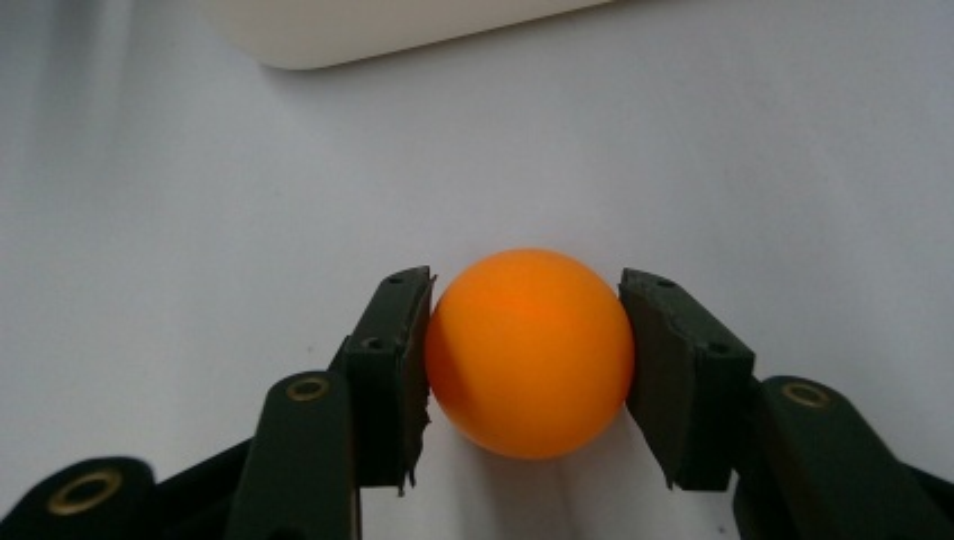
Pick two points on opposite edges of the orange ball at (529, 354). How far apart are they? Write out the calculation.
Physical size ≈ 3.2 cm
Endpoints: (426, 354), (633, 354)
Size in pixels = 633 - 426 = 207 px
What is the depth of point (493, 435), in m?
0.071
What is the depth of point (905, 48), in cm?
14.6
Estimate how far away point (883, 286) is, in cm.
12.0
